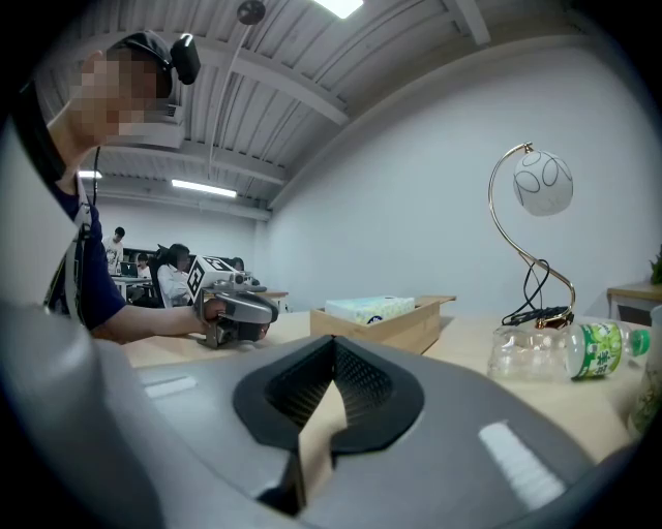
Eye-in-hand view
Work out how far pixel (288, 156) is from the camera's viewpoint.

2314 millimetres

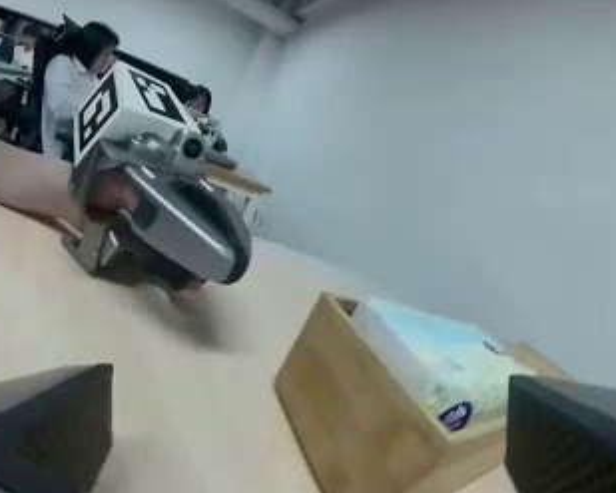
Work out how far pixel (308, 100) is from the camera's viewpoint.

2286 millimetres

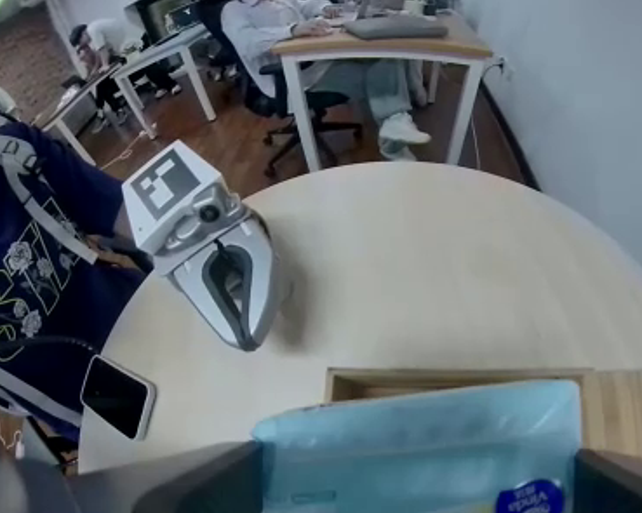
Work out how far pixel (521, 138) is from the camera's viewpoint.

1336 millimetres

